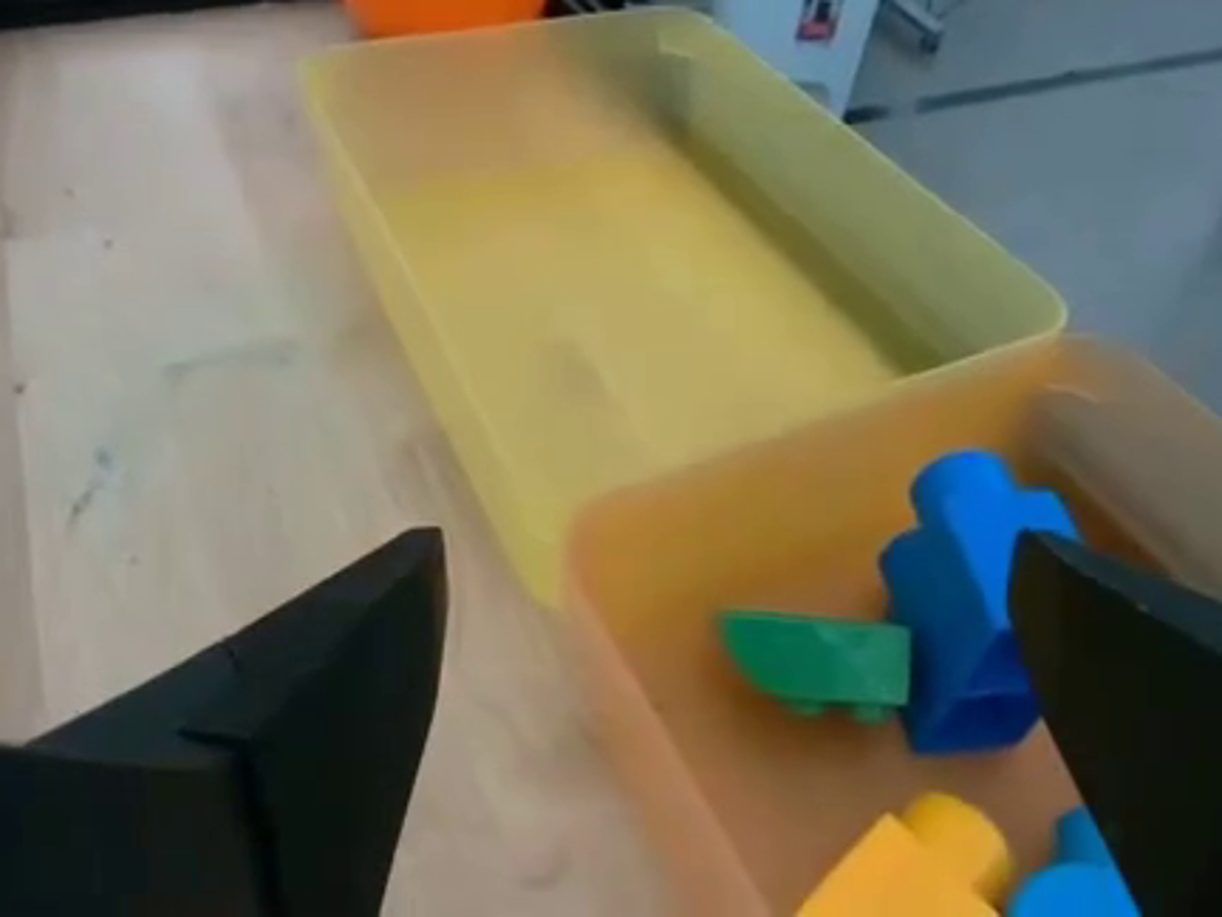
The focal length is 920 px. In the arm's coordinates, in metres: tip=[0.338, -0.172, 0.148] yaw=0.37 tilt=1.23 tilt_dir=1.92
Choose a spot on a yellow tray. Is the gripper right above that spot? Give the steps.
Yellow tray: at (666, 267)
Where the gripper would land: below the picture
Gap right in the picture ≈ 0.005 m
Gap up in the picture ≈ 0.266 m
Picture right, in the arm's axes = (cos(yaw), sin(yaw)) = (cos(0.37), sin(0.37)) = (0.932, 0.362)
Picture up, in the arm's axes = (-sin(yaw), cos(yaw)) = (-0.362, 0.932)
Move = gap right · picture right + gap up · picture up = 0.005 · (0.932, 0.362) + 0.266 · (-0.362, 0.932) = (-0.092, 0.250) m
Goal = tip + move = (0.338, -0.172) + (-0.092, 0.250) = (0.246, 0.078) m
Length of the move = √((-0.092)² + 0.250²) = 0.266 m
Lined up (within 0.02 m)? 0.266 ≥ 0.02, so no
